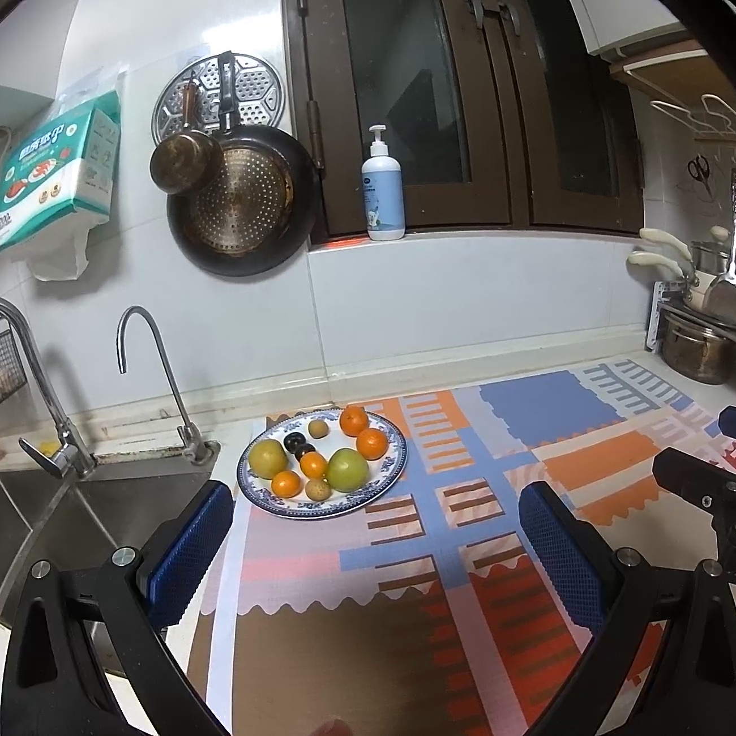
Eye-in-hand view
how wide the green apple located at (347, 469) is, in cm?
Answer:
Around 5.0 cm across.
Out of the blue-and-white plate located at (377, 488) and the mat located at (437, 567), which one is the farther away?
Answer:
The blue-and-white plate is further away.
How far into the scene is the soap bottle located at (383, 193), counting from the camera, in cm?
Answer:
The depth is 46.1 cm.
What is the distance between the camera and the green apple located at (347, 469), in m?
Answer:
I'd say 0.369 m.
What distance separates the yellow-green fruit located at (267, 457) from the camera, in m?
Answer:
It's roughly 0.396 m from the lens.
